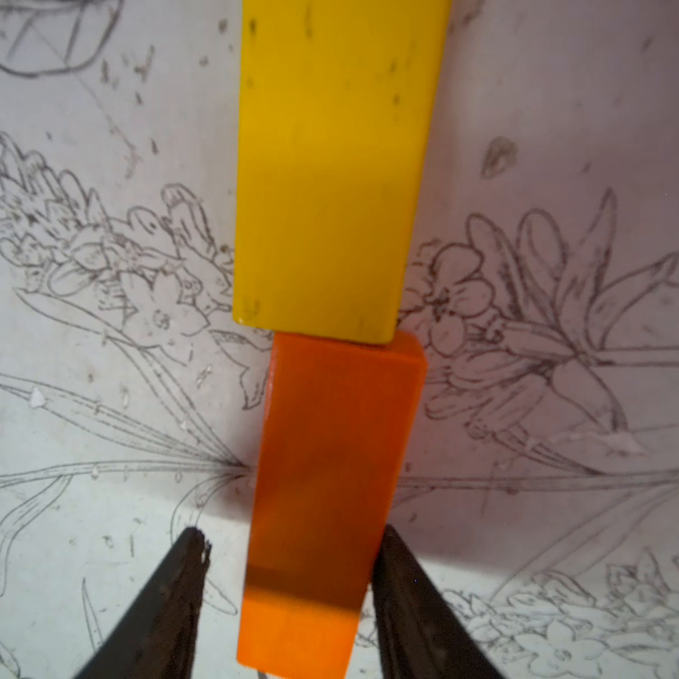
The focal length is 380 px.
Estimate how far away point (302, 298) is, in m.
0.070
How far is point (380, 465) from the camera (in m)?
0.077
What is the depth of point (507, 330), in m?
0.080
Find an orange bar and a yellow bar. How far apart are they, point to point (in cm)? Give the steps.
Orange bar: pixel (331, 459), depth: about 7.8 cm
Yellow bar: pixel (334, 176), depth: about 6.4 cm
Offset in the image plane: about 4.8 cm
Depth offset = 7.8 - 6.4 = 1.4 cm
Straight-line distance = sqrt(offset in the image plane^2 + depth offset^2) = sqrt(4.8^2 + 1.4^2) = 5.0 cm
